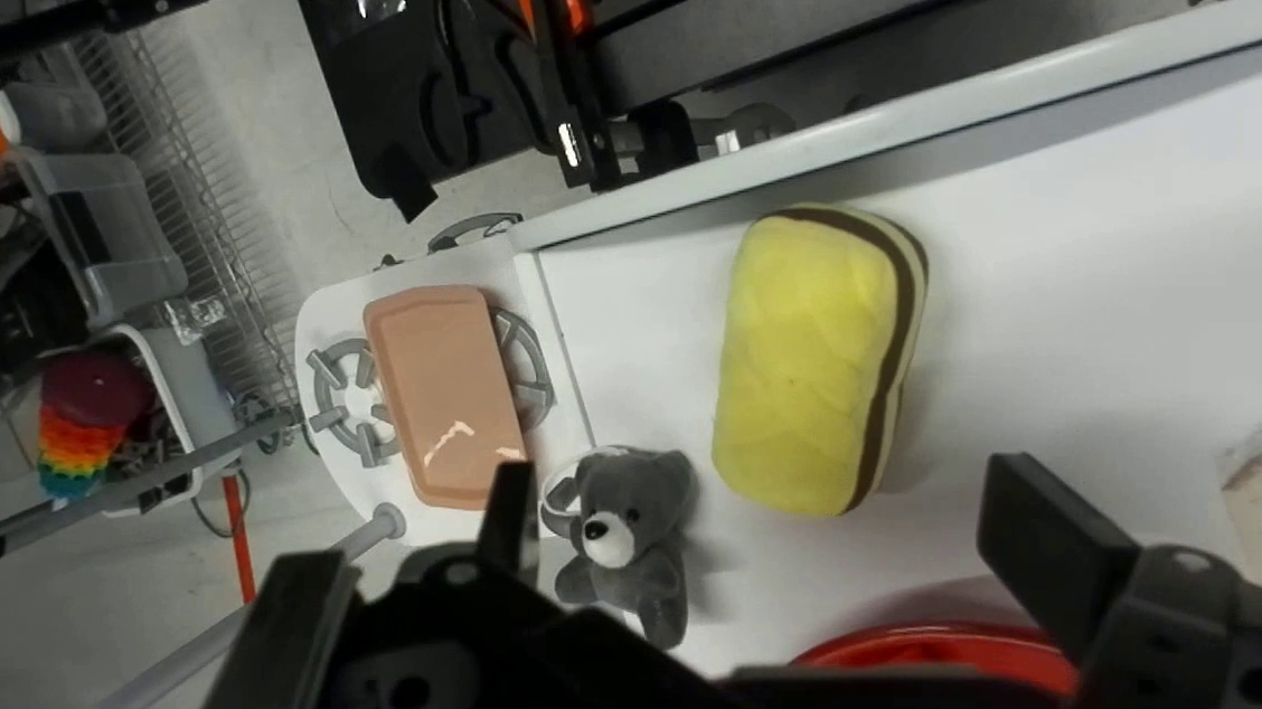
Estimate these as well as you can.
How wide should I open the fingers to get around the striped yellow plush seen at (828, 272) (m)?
0.048 meters, roughly.

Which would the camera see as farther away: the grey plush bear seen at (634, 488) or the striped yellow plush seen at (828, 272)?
The grey plush bear is farther.

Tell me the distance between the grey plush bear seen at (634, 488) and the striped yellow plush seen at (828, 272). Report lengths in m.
Roughly 0.106 meters.

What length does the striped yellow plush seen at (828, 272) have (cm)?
Around 8.4 centimeters, longest side.

